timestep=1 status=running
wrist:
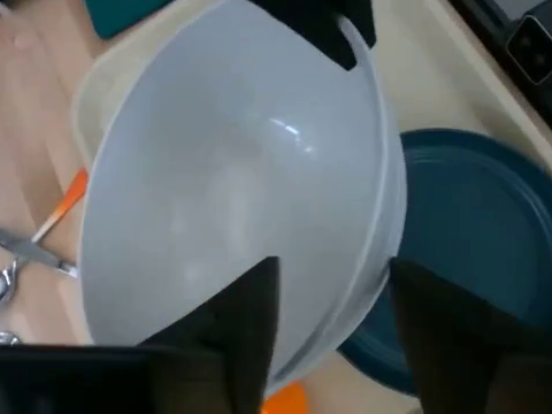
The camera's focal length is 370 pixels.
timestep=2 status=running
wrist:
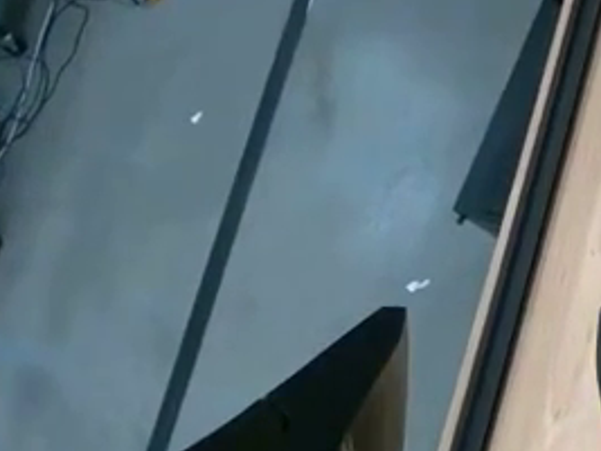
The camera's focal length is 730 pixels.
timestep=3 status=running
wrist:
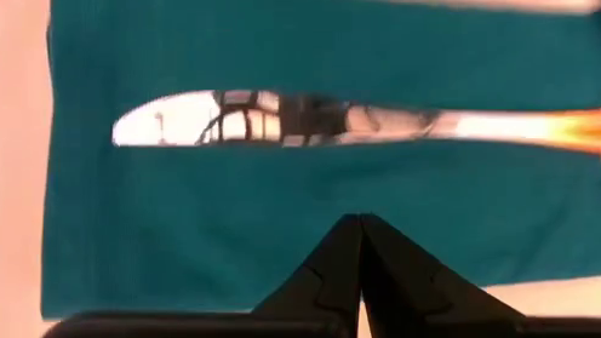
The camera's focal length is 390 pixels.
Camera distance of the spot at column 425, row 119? 6.5 inches
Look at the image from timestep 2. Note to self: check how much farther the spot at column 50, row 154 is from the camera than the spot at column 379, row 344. 100.7 inches
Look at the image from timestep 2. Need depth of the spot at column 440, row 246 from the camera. 61.1 inches
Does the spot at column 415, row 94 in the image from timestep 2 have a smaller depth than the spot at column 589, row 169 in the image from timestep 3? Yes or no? No
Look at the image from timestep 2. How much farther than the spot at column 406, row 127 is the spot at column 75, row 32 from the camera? 42.4 inches
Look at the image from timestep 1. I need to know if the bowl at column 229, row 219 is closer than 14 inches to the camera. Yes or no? Yes
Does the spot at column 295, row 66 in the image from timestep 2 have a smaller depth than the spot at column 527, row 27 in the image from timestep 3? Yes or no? No
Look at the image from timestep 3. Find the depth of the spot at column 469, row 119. 6.6 inches
